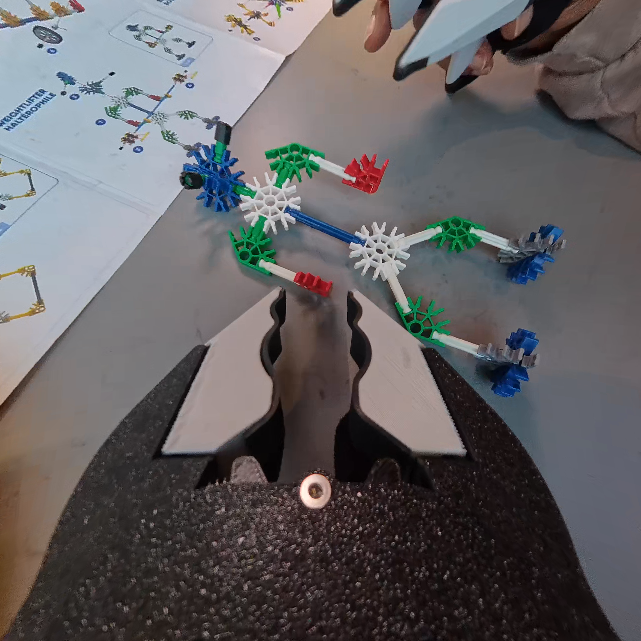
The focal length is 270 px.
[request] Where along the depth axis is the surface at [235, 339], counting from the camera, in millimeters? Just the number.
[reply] 98
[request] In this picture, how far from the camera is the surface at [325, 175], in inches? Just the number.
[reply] 8.0
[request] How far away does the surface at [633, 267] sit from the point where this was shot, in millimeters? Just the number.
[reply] 202
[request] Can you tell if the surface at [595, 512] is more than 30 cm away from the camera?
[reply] No
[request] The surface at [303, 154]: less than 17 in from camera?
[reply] Yes
